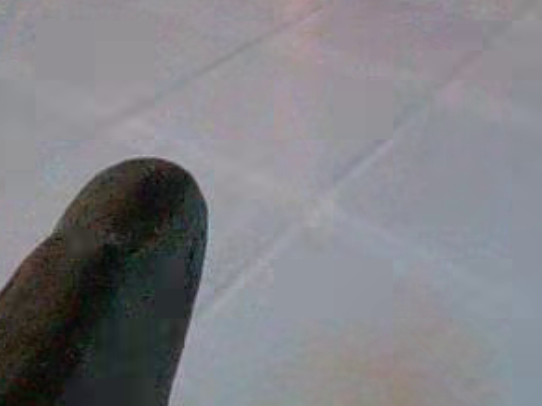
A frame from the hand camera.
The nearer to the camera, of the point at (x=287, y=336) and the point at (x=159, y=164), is the point at (x=159, y=164).
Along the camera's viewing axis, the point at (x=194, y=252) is 10.2 cm out.
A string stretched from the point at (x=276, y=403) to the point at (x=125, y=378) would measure 11.6 cm.
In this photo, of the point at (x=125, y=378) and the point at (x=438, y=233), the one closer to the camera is the point at (x=125, y=378).
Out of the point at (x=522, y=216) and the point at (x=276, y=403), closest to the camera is the point at (x=276, y=403).
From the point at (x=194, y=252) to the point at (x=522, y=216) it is 17.3 cm.
